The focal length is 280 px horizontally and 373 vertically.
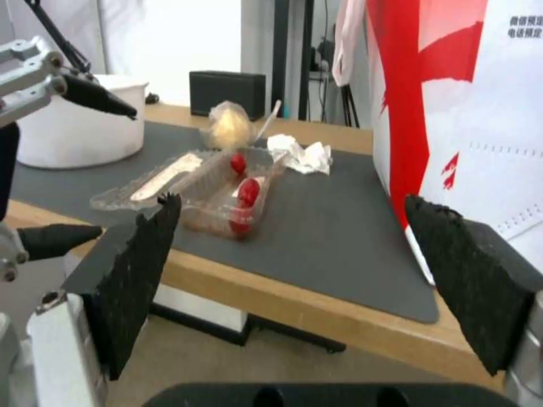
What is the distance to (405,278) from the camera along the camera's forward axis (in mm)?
261

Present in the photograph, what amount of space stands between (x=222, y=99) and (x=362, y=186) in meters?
0.51

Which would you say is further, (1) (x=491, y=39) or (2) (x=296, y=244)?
(2) (x=296, y=244)

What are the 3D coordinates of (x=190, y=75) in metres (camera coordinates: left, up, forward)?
(0.235, 0.281, 0.805)

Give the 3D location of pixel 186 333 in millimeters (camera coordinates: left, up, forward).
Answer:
(373, -432, 1214)

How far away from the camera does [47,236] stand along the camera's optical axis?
22.4 cm

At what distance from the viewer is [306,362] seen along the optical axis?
3.733ft

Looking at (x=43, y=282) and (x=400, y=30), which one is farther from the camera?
(x=43, y=282)

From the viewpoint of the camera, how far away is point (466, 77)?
0.683 ft

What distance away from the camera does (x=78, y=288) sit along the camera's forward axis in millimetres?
69

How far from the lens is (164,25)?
93.2cm

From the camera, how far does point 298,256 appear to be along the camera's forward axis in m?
0.28

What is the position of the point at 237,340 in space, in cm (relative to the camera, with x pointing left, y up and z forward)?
(14.5, -44.7, 118.9)

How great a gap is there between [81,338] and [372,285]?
23.5 cm

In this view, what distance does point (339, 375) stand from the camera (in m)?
1.11

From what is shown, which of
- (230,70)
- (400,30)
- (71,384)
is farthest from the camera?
(230,70)

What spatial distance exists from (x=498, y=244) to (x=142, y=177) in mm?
385

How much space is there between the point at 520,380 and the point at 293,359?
1.16 metres

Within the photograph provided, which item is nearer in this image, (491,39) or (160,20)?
(491,39)

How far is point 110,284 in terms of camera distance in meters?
0.07

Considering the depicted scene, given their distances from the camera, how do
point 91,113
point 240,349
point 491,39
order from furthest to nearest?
point 240,349 > point 91,113 > point 491,39

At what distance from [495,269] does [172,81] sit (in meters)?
1.05

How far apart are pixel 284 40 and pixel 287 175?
63.3 centimetres
